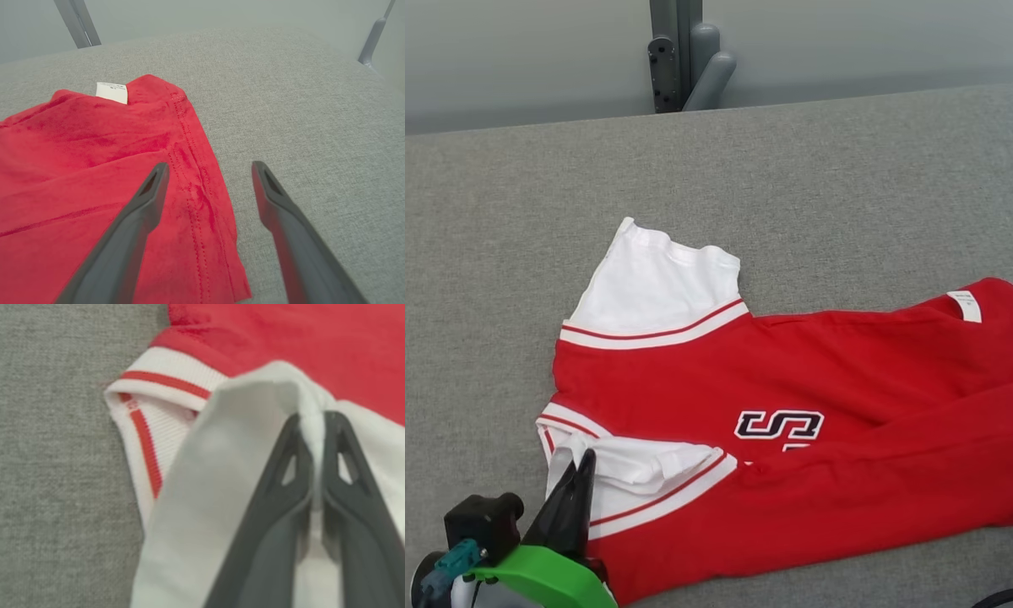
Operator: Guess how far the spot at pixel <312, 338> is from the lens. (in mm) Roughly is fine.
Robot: 161 mm
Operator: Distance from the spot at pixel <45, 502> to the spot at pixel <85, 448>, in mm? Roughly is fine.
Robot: 18 mm
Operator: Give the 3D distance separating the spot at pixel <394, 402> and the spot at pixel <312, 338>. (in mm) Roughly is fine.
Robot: 38 mm
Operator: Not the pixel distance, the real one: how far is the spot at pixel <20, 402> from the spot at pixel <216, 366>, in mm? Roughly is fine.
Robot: 57 mm
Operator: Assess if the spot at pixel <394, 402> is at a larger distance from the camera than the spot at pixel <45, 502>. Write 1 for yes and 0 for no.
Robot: 1
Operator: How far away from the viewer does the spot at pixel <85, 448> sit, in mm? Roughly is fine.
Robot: 138 mm
